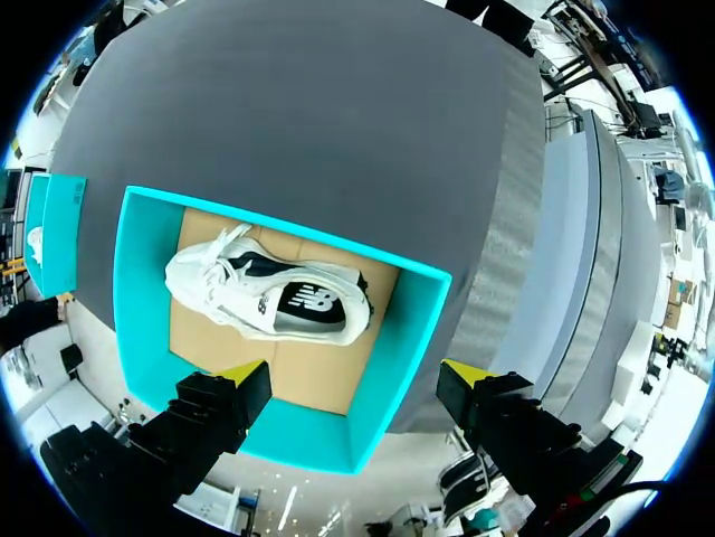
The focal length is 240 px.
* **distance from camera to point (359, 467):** 24.2 cm
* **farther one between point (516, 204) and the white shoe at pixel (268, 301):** point (516, 204)
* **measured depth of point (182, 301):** 25.6 cm
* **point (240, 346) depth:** 33.7 cm
